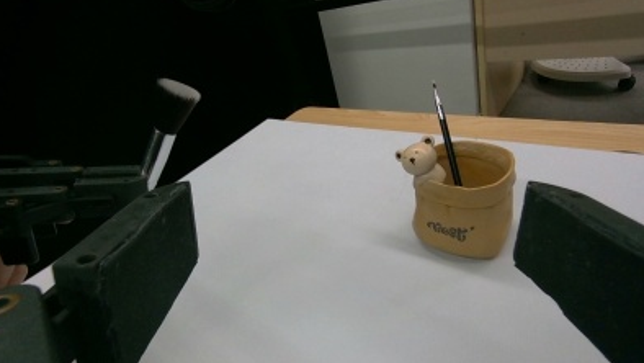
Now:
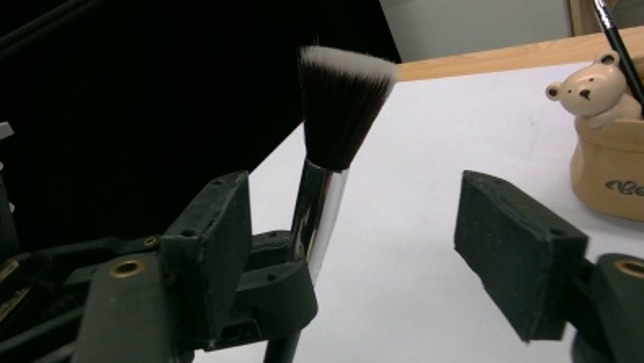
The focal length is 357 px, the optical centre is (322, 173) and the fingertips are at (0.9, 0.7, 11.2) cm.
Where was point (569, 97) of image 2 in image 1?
[405, 161]
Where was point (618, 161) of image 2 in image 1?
[432, 208]
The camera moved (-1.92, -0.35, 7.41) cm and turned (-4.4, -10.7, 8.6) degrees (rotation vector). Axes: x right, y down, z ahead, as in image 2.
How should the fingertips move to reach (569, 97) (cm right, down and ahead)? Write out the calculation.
In image 1: (405, 161)
Lens distortion: small
With the camera's turn undone = (405, 161) rotated by (4.4, 10.7, -8.6) degrees = (475, 113)
Disparity in x = 475 - 569 = -94 px
Pixels from centre = 475 - 322 = 153 px
Depth = (focal length * move right - pixels from centre * move ahead) / disparity = (357 * (-1.92) - 153 * 7.41) / (-94) = (-685.44 - 1133.73) / (-94) = -1819.17 / (-94) = 19.4 cm
Right of the camera ~ 13.6 cm
Down from the camera ~ -4.2 cm
From the fingertips = (right, down, depth) - fingertips = (13.6, -4.2, 19.4) - (0.9, 0.7, 11.2) = (12.7, -4.9, 8.2) cm
Between the fingers? no
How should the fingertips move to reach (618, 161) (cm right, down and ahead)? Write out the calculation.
In image 1: (432, 208)
Lens distortion: small
With the camera's turn undone = (432, 208) rotated by (4.4, 10.7, -8.6) degrees = (512, 159)
Disparity in x = 512 - 618 = -106 px
Pixels from centre = 512 - 322 = 190 px
Depth = (focal length * move right - pixels from centre * move ahead) / disparity = (357 * (-1.92) - 190 * 7.41) / (-106) = (-685.44 - 1407.9) / (-106) = -2093.34 / (-106) = 19.7 cm
Right of the camera ~ 16.5 cm
Down from the camera ~ -0.7 cm
From the fingertips = (right, down, depth) - fingertips = (16.5, -0.7, 19.7) - (0.9, 0.7, 11.2) = (15.6, -1.4, 8.5) cm
Between the fingers? no
